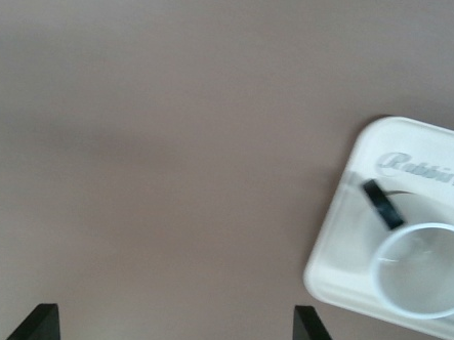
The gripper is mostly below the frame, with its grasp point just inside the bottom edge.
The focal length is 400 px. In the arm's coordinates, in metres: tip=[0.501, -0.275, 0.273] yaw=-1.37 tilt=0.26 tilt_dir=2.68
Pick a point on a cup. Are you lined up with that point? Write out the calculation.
Cup: pixel (430, 266)
Spot straight below the gripper: (233, 158)
Offset right in the image ≈ 0.205 m
Offset up in the image ≈ -0.105 m
Image right, in the arm's axes = (cos(yaw), sin(yaw)) = (cos(-1.37), sin(-1.37)) = (0.199, -0.980)
Image up, in the arm's axes = (-sin(yaw), cos(yaw)) = (0.980, 0.199)
Move = offset right × image right + offset up × image up = 0.205 × (0.199, -0.980) + (-0.105) × (0.980, 0.199) = (-0.062, -0.222) m
New position = tip + move = (0.501, -0.275) + (-0.062, -0.222) = (0.439, -0.497) m
Length of the move = √((-0.062)² + (-0.222)²) = 0.230 m
Lined up (within 0.02 m)? 0.230 ≥ 0.02, so no
